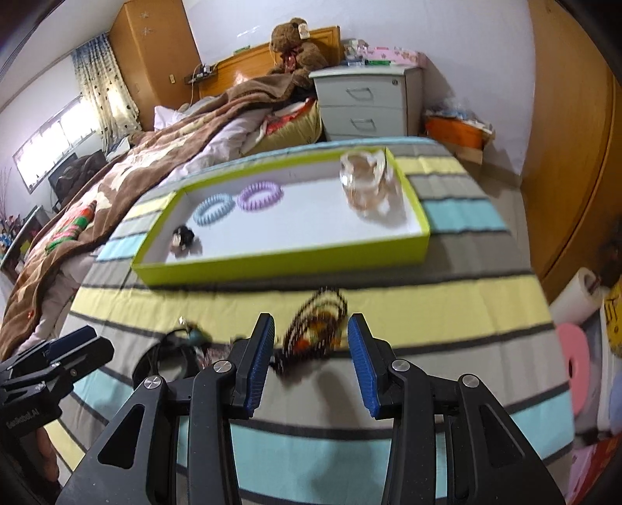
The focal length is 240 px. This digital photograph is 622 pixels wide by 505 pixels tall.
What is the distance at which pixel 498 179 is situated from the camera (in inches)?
38.89

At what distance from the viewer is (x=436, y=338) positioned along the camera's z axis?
13.4 centimetres

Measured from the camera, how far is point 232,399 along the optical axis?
0.213ft

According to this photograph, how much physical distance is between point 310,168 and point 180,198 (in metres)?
0.181

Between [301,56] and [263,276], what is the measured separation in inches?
45.07

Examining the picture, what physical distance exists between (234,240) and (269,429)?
178 millimetres

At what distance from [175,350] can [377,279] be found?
0.162 meters

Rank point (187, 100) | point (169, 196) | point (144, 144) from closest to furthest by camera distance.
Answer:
point (169, 196) < point (144, 144) < point (187, 100)

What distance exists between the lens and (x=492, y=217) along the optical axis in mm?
189

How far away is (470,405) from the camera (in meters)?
0.053

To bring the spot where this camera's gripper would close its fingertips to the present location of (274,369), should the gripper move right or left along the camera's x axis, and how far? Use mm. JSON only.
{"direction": "left", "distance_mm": 24}

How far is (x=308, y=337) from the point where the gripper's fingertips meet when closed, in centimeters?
2.4

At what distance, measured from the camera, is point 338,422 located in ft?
0.379

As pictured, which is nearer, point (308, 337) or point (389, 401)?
point (389, 401)

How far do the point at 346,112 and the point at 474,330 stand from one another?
3.249 ft

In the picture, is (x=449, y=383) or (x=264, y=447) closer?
(x=449, y=383)

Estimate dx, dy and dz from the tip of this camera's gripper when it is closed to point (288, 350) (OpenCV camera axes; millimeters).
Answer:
(-15, 20, 16)

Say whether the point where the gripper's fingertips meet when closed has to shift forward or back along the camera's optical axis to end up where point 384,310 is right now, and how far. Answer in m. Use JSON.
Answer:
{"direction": "forward", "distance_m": 0.028}

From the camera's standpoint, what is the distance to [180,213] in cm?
28.7

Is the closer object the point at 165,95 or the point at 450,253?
the point at 450,253

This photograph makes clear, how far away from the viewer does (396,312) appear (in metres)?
0.154

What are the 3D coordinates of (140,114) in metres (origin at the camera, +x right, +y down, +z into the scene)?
(-1.807, -1.568, 1.708)

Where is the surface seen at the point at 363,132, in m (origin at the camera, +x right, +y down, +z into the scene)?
(0.229, -0.544, 0.891)

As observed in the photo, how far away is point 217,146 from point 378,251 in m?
0.685

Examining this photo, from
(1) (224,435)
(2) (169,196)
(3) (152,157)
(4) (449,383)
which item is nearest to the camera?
(1) (224,435)

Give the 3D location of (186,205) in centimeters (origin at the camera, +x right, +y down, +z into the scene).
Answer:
(-17.3, -7.8, 30.0)

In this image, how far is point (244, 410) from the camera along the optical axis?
62 millimetres
